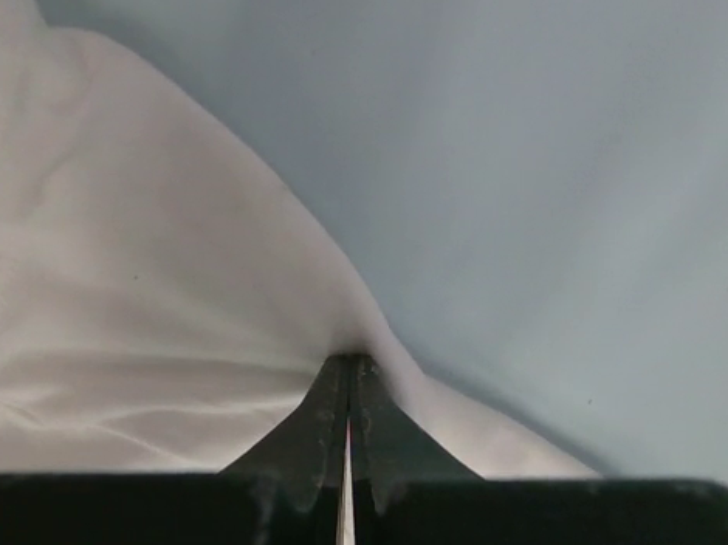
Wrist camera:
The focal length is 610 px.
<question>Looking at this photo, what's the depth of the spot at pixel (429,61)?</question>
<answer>5.1 in</answer>
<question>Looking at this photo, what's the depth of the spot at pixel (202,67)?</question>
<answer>5.1 in</answer>
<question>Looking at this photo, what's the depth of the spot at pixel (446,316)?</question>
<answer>5.9 in</answer>
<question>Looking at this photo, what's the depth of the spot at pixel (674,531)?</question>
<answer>1.3 in</answer>
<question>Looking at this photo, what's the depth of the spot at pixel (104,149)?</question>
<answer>4.9 in</answer>
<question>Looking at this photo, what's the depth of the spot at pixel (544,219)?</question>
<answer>5.6 in</answer>
